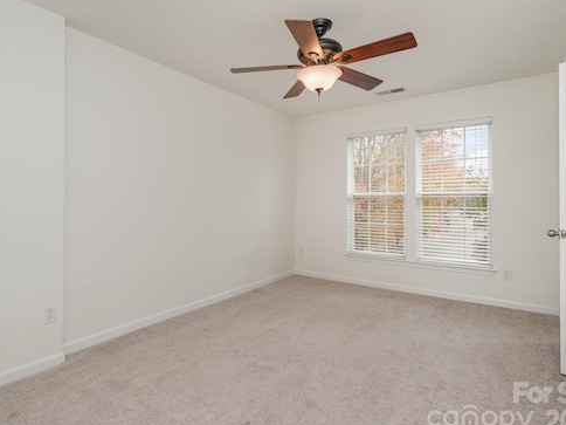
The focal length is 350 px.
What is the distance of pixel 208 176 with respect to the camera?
403 centimetres

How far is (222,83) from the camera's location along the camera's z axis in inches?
157

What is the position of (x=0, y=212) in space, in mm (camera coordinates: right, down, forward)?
(-1882, 0, 2190)

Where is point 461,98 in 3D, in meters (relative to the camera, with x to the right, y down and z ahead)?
(2.16, -1.39, 4.36)

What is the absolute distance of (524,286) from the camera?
411cm

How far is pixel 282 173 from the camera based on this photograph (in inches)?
212

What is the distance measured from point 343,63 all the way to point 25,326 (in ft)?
9.46

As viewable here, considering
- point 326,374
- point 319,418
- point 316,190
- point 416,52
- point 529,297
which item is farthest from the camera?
point 316,190

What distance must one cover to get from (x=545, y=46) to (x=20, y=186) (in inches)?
173

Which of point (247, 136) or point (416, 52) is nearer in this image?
point (416, 52)

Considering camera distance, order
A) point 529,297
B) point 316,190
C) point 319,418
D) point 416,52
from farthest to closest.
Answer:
point 316,190 → point 529,297 → point 416,52 → point 319,418

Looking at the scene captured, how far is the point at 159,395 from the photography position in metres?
2.16

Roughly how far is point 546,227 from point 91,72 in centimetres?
481

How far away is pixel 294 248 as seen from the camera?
18.8ft

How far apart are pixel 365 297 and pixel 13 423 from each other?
3596mm

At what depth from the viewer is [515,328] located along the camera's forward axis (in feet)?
11.5

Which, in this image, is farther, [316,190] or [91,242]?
[316,190]

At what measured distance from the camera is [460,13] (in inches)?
102

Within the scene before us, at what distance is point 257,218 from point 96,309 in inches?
96.3

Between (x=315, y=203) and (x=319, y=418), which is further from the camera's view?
(x=315, y=203)

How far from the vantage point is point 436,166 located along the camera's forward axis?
4592 millimetres

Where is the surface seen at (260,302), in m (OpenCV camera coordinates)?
(-0.28, 1.07, 4.18)

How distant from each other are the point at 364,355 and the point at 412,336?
663 mm
